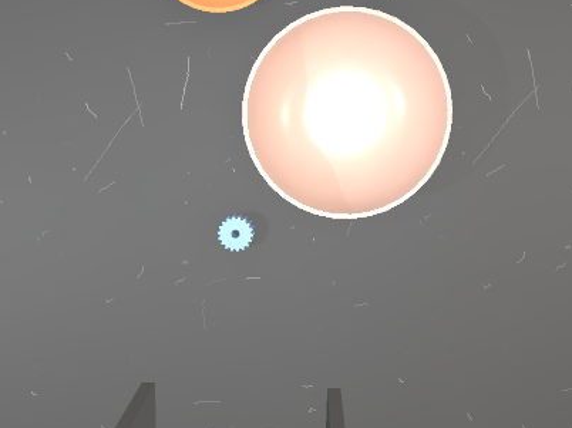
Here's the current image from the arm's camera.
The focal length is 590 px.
Could you tell me the side and height adjustment to line the gripper up with the spot at pixel 562,117? Answer in a sentence.
Answer: Centering the claw on the spot at pixel 562,117 means moving it 8.3 inches right and 3.2 inches up.
how far till the fingertips are even with the gear
Answer in a sentence.
Answer: Depth-wise, along the approach, the gear lies in front of the fingers by 10.6 inches.
In the approach direction, what's the distance between the fingertips and the bowl at pixel 347,113? Answer in a sentence.
Answer: Depth-wise, along the approach, the bowl at pixel 347,113 lies in front of the fingers by 11.1 inches.
gripper axis vs the gear: inside 0.81 inches? Write 1 for yes and 0 for no.
Answer: 0
How far away from the fingertips is the spot at pixel 364,142? Answer in a sentence.
Answer: Right now, the spot at pixel 364,142 is 11.7 inches from the gripper tips.
Relative to the claw's center line in the wrist camera, how far up or down is the bowl at pixel 347,113? Answer in a sentence.
Answer: To bring the jaws onto the bowl at pixel 347,113 vertically in the wrist view, the gripper should travel 3.4 inches up.
Is the spot at pixel 562,117 still farther away than 6.1 inches along the line the tool tip is pointing? Write 1 for yes and 0 for no.
Answer: 1
Sideways distance, fingertips to the bowl at pixel 347,113? Answer in a sentence.
Answer: Measured left/right from the fingertips, the bowl at pixel 347,113 sits 2.0 inches right.
